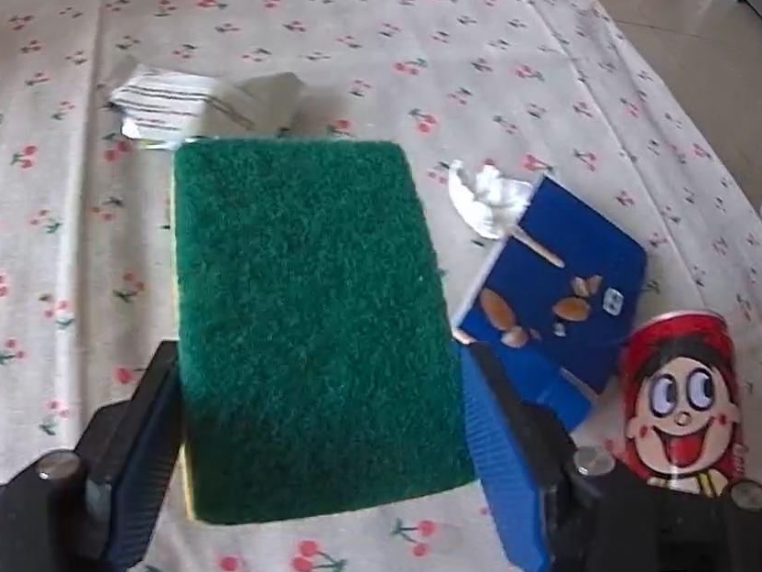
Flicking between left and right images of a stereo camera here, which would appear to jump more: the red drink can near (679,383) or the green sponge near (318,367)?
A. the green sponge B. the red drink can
A
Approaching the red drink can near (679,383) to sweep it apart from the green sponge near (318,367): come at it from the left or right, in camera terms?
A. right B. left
B
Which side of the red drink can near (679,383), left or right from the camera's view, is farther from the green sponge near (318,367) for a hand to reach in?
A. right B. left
A
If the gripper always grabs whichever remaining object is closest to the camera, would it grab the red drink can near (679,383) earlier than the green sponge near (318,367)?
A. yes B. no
B
